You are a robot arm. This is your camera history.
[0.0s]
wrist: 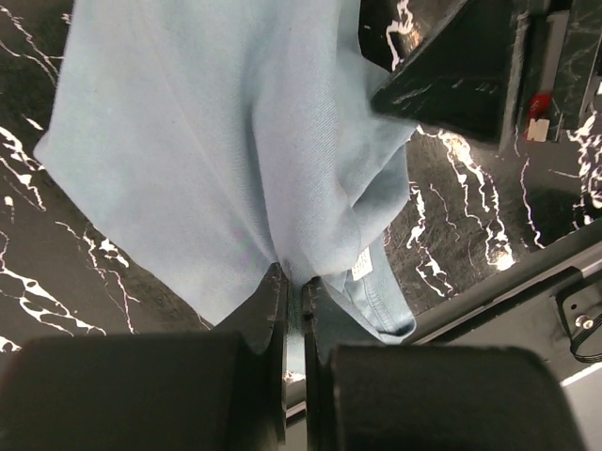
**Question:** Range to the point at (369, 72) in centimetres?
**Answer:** 24.2

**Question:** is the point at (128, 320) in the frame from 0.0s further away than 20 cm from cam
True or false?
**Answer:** true

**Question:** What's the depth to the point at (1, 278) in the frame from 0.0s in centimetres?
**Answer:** 27.4

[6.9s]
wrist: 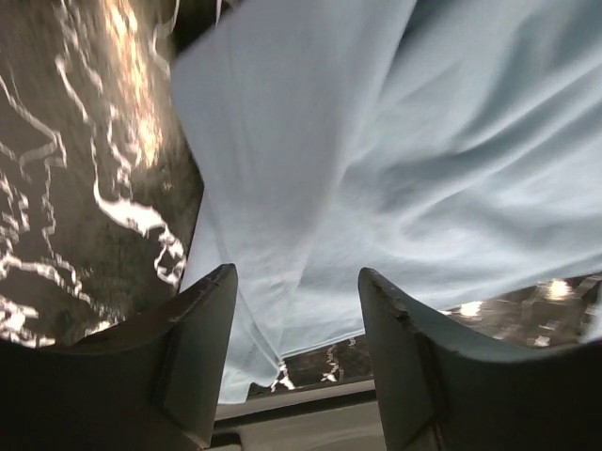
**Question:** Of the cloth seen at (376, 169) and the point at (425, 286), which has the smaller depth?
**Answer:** cloth seen at (376, 169)

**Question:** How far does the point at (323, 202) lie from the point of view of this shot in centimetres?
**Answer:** 18.5

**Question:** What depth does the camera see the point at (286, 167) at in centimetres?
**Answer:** 17.1

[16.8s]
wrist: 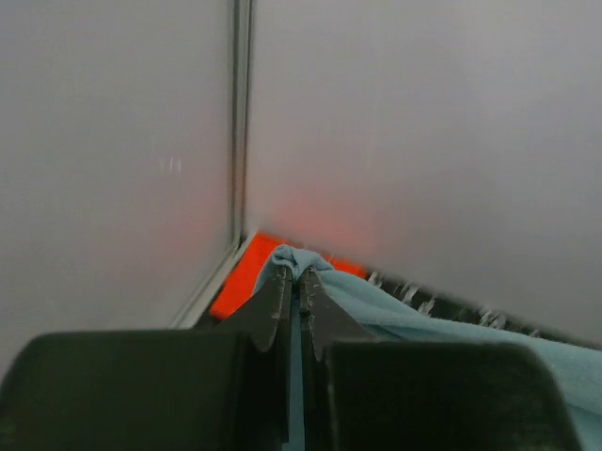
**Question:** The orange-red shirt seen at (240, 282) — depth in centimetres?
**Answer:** 65.7

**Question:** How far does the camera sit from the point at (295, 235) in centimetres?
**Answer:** 79.5

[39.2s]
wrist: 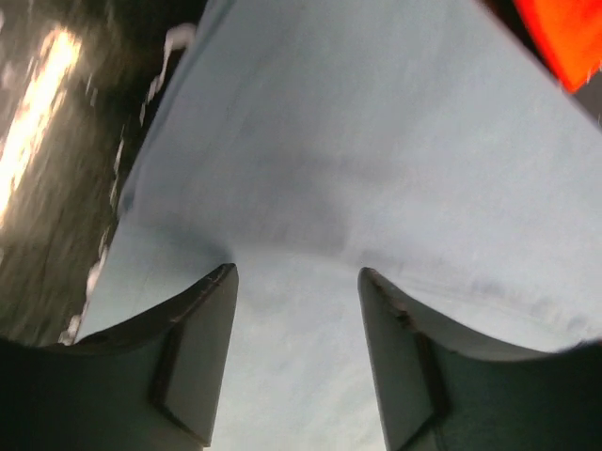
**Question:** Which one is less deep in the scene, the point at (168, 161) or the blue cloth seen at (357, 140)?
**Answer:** point at (168, 161)

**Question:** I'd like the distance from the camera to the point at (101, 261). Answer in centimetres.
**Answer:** 13.3

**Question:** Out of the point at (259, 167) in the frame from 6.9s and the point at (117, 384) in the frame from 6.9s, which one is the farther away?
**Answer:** point at (259, 167) in the frame from 6.9s

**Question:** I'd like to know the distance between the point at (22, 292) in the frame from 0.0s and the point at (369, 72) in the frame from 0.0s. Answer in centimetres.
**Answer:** 30.5

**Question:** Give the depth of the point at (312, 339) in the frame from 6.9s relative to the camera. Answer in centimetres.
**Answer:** 25.6

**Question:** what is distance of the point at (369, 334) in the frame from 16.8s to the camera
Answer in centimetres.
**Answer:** 8.3

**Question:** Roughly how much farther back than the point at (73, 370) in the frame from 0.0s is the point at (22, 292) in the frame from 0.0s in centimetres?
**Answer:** 24.8

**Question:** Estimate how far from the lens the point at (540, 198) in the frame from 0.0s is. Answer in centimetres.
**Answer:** 31.7

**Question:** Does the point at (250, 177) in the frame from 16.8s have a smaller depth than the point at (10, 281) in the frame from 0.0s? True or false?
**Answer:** false

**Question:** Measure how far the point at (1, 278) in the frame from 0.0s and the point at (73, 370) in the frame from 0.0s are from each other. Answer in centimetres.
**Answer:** 32.0

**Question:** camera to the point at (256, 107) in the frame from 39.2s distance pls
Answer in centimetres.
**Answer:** 12.8

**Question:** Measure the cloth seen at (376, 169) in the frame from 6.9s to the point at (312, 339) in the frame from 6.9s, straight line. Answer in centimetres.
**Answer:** 13.3

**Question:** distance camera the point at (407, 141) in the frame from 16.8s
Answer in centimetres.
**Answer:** 57.7

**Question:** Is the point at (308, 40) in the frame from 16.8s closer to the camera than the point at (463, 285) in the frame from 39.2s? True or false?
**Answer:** false

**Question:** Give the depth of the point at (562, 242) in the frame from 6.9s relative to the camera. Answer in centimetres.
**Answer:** 24.4

